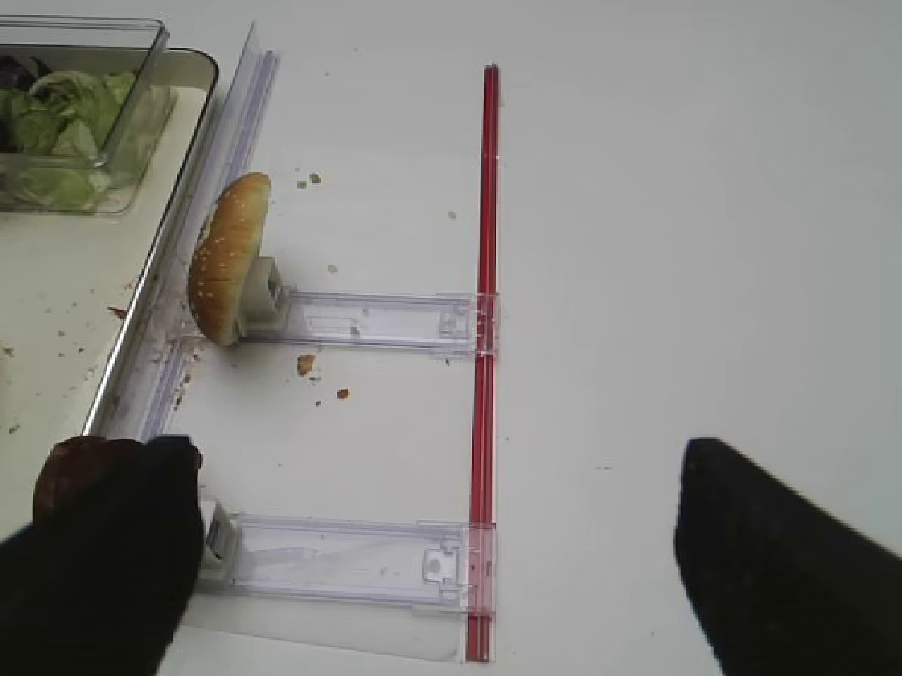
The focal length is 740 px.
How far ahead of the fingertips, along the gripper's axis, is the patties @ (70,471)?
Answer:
About 14.6 cm.
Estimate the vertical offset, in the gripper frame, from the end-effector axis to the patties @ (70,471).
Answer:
Down by 9.8 cm.
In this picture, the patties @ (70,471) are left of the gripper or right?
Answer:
Left.
